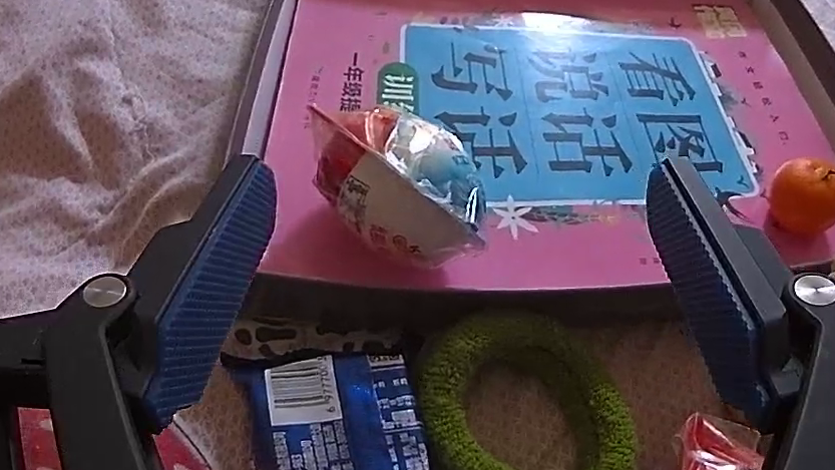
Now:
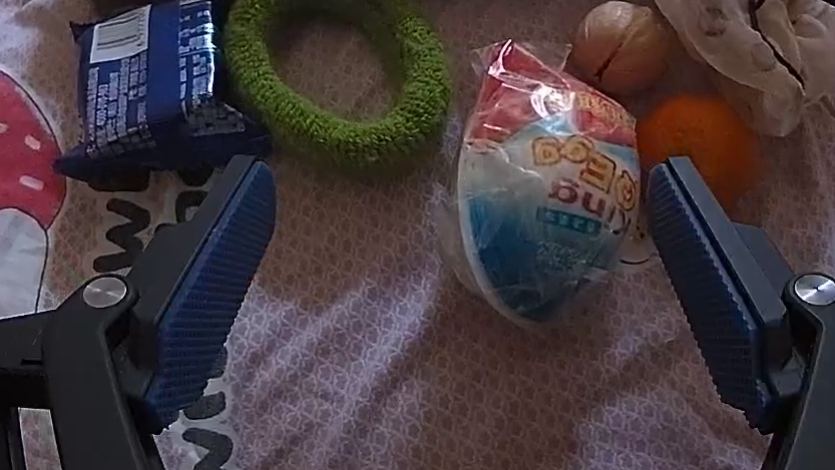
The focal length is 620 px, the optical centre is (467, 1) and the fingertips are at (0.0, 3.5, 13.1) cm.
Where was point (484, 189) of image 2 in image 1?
out of view
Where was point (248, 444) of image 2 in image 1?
out of view
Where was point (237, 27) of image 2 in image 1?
[436, 397]
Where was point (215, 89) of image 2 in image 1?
out of view
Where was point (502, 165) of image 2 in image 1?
out of view
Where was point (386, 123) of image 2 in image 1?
out of view
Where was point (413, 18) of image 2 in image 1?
[604, 384]
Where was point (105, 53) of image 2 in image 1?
[289, 414]
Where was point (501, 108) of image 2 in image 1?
out of view
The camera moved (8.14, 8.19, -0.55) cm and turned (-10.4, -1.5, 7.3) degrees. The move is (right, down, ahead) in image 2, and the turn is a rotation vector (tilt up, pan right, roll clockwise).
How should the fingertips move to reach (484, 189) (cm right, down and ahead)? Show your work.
In image 1: out of view, so can't triangulate
Estimated depth: about 14.2 cm
Right of the camera = (x - centre x) * depth / focal length = (484 - 467) * 14.2 / 620 = 0.4 cm
Down from the camera = (y - centre y) * depth / focal length = (189 - 1) * 14.2 / 620 = 4.3 cm
From the fingertips = (right, down, depth) - fingertips = (0.4, 4.3, 14.2) - (0.0, 3.5, 13.1) = (0.4, 0.8, 1.1) cm
Would the fingertips close on that exact spot? maybe
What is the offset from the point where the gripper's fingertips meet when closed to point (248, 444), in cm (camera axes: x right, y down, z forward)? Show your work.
In image 1: out of view, so can't triangulate
Estimated depth: about 12.6 cm
Right of the camera: about -5.8 cm
Down from the camera: about 11.8 cm
From the fingertips = (right, down, depth) - fingertips = (-5.8, 11.8, 12.6) - (0.0, 3.5, 13.1) = (-5.8, 8.3, -0.5) cm
Would the fingertips close on that exact spot? no
